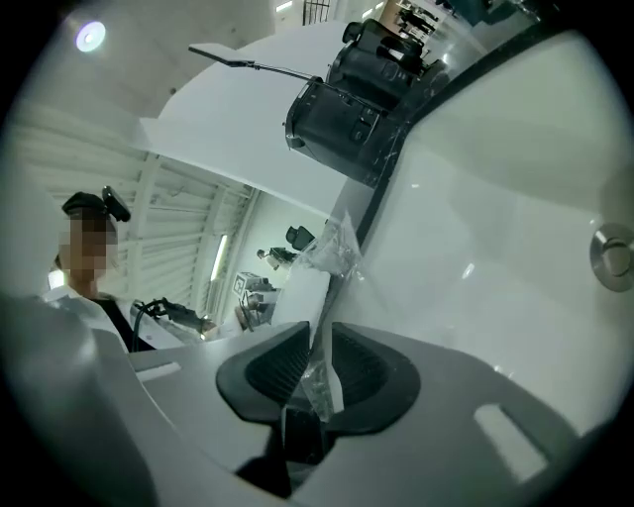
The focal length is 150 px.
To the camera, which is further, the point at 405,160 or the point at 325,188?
the point at 325,188

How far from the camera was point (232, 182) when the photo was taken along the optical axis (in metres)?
2.66

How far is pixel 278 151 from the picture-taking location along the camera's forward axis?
70.1 cm

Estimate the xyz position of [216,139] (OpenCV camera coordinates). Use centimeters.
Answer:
(-59.3, -64.6, 64.7)

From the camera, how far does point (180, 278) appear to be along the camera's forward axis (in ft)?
7.97

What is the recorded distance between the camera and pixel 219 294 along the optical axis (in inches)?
153.48

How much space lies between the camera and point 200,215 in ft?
8.02

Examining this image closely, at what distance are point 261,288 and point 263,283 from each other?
0.02m

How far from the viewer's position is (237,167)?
69.4 cm

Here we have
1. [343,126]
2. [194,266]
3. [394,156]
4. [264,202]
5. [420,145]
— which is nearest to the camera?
[420,145]

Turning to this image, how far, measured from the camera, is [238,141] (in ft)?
2.18

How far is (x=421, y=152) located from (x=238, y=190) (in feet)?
12.19

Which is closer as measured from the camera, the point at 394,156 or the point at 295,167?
the point at 394,156

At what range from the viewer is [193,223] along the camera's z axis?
233.6 cm

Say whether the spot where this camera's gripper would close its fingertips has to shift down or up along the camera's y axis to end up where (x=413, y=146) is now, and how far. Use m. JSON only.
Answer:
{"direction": "up", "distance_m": 0.177}

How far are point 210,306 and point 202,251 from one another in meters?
2.01

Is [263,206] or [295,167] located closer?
[295,167]

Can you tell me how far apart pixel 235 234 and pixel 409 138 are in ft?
15.13

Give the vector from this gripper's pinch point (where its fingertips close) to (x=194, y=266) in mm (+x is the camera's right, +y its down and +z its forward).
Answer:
(-2817, 325, 2720)

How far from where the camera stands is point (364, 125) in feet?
2.68

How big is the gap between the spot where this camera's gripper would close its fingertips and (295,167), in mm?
796

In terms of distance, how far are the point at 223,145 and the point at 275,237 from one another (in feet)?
11.87

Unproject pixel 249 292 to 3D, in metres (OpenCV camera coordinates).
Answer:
(-0.190, 0.116, 0.379)

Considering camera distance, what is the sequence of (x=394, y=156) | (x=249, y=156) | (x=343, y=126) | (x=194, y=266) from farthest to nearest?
1. (x=194, y=266)
2. (x=343, y=126)
3. (x=249, y=156)
4. (x=394, y=156)

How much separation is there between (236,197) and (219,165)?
10.460ft

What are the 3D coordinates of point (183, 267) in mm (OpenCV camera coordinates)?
(-2766, 361, 2445)

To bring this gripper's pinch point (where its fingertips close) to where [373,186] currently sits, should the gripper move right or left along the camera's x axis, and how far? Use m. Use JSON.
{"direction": "right", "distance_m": 0.078}
